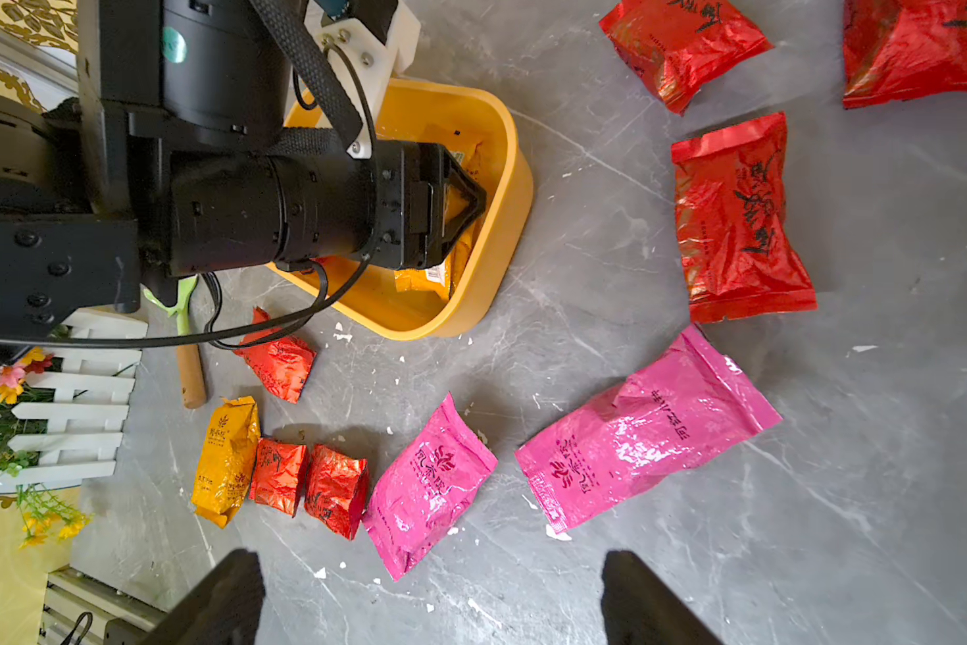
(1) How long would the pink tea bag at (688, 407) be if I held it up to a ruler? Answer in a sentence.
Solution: In the real world, the longest dimension of the pink tea bag at (688, 407) is about 5.3 inches.
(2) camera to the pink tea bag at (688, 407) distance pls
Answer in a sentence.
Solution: The picture puts the pink tea bag at (688, 407) at a depth of 8.6 inches.
